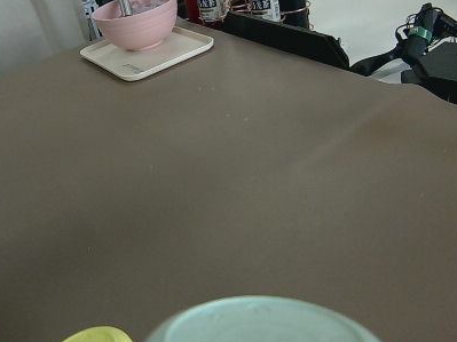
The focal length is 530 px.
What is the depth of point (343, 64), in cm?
89.8
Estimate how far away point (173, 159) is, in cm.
74.9
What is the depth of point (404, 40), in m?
1.023
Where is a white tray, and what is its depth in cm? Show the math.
Position in the image: (128, 64)
Edges: (96, 64), (212, 43)
Size in pixels = sqrt((212 - 96)**2 + (64 - 43)**2) = 118 px
Real size ~ 27.0 cm
Depth = focal length * real size / size in pixels = 530 * 27.0 / 118 = 121.3 cm
